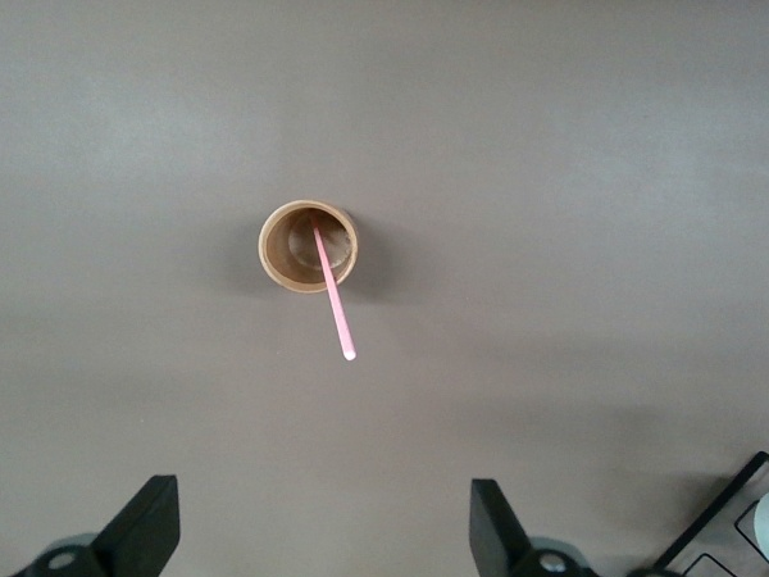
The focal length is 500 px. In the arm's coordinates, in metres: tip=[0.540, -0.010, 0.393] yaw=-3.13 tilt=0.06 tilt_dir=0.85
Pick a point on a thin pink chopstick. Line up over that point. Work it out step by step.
Thin pink chopstick: pixel (346, 340)
Spot straight below the gripper: (354, 353)
Error right in the image ≈ -0.006 m
Error up in the image ≈ 0.006 m
Image right, in the arm's axes = (cos(yaw), sin(yaw)) = (cos(-3.13), sin(-3.13)) = (-1.000, -0.012)
Image up, in the arm's axes = (-sin(yaw), cos(yaw)) = (0.012, -1.000)
Move = error right × image right + error up × image up = -0.006 × (-1.000, -0.012) + 0.006 × (0.012, -1.000) = (0.006, -0.006) m
Target = tip + move = (0.540, -0.010) + (0.006, -0.006) = (0.546, -0.016) m
Length of the move = √(0.006² + (-0.006)²) = 0.008 m
Lined up before the move (within 0.02 m)? 0.008 < 0.02, so yes
